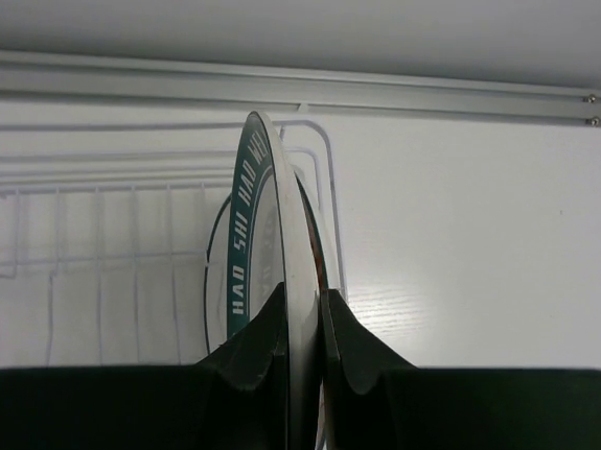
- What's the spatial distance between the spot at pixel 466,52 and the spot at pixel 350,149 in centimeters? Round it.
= 18
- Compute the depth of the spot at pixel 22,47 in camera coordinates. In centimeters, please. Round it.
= 41
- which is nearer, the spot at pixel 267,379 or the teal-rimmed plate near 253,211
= spot at pixel 267,379
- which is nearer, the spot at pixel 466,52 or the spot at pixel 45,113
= spot at pixel 45,113
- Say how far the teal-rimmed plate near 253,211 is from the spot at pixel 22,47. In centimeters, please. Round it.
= 35
